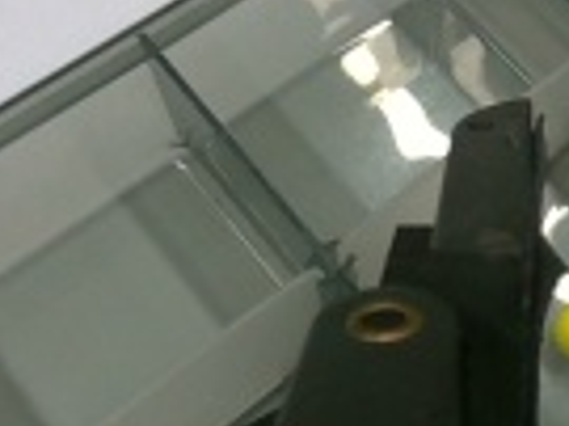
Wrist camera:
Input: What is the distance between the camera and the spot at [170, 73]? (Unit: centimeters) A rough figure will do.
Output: about 15 centimeters
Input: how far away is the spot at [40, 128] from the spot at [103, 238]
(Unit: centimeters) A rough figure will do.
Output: about 3 centimeters
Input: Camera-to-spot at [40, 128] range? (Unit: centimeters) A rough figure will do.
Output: about 15 centimeters
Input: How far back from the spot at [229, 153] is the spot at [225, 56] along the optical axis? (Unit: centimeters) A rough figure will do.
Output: about 2 centimeters
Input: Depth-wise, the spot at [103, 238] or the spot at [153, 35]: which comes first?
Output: the spot at [153, 35]
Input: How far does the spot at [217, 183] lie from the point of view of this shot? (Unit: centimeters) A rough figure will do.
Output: about 18 centimeters
